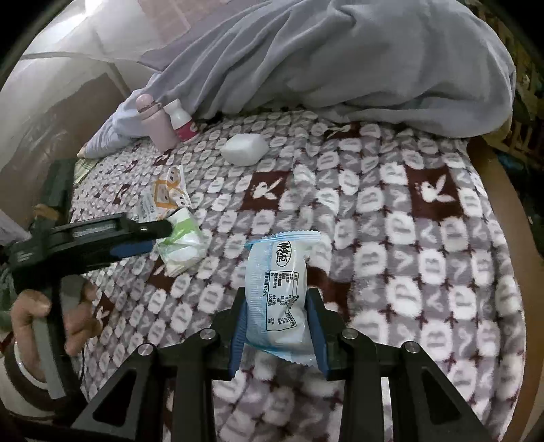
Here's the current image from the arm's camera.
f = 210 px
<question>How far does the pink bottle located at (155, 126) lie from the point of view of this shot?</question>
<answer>38.7 centimeters</answer>
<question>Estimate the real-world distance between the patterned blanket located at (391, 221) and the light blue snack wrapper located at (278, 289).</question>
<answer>10.2 centimeters</answer>
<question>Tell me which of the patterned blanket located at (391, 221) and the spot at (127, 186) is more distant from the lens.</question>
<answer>the spot at (127, 186)</answer>
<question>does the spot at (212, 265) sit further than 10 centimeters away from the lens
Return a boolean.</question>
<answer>true</answer>
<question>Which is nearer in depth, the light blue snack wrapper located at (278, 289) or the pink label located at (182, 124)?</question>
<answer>the light blue snack wrapper</answer>
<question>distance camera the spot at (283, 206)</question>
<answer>20.0 centimeters</answer>
